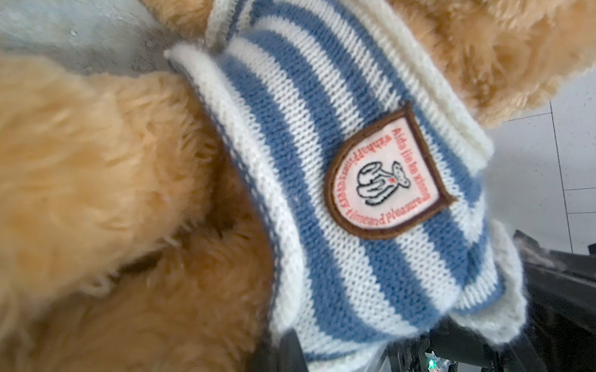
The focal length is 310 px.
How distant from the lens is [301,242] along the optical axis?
0.294 ft

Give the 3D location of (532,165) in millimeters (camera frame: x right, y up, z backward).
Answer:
(415, 36, -587)

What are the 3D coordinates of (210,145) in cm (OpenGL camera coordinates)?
(-2.7, 1.2, -9.5)

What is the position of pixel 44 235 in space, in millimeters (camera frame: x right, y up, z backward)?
(-51, -9, -60)

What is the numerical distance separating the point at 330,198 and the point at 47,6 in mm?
122

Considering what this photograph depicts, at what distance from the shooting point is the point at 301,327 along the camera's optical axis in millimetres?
94

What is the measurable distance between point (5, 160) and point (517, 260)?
5.84 inches

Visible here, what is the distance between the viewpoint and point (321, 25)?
9.9cm

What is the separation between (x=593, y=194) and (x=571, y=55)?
60.2 centimetres

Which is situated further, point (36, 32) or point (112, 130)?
point (36, 32)

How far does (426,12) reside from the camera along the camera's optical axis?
0.108 metres

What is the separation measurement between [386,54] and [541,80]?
0.195 feet

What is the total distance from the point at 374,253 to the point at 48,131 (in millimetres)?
85

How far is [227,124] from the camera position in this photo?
0.082 meters

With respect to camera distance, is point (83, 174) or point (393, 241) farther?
point (393, 241)

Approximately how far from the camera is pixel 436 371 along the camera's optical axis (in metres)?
0.415

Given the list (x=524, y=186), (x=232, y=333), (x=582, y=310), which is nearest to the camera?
(x=232, y=333)

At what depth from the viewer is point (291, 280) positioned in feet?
0.284

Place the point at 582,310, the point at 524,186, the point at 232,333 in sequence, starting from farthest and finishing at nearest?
the point at 524,186 → the point at 582,310 → the point at 232,333

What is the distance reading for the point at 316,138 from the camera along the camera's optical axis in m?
0.090

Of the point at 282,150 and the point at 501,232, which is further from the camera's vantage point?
the point at 501,232

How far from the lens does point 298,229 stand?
0.089 meters
